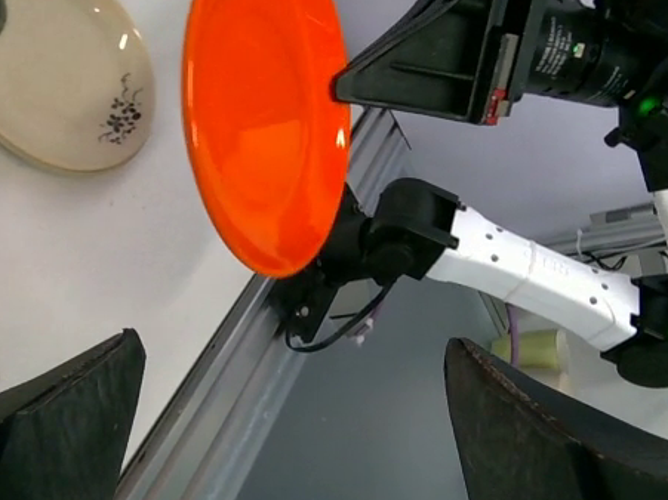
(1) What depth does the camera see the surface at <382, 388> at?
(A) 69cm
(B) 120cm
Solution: (A)
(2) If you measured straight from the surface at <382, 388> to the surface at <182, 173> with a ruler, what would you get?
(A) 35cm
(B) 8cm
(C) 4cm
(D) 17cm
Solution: (A)
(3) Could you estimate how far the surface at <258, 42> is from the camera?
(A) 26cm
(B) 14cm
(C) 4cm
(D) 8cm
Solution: (A)
